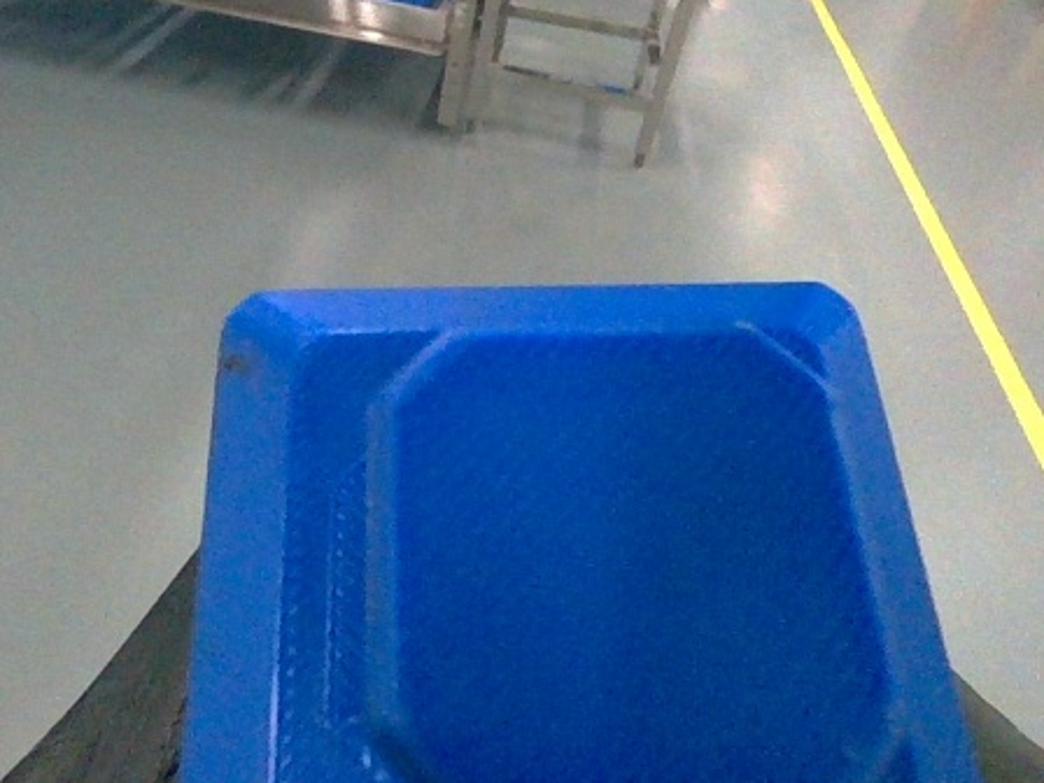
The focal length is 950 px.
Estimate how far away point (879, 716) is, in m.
0.061
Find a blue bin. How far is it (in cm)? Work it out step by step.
Position in the image: (532, 625)
Edge pixels: (203, 566), (921, 566)
Span in pixels = 921 - 203 = 718 px
Physical span: about 4.8 cm
Depth = focal length * physical span / span in pixels = 950 * 4.8 / 718 = 6.4 cm
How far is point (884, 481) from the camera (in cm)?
6.5
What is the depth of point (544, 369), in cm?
6.4
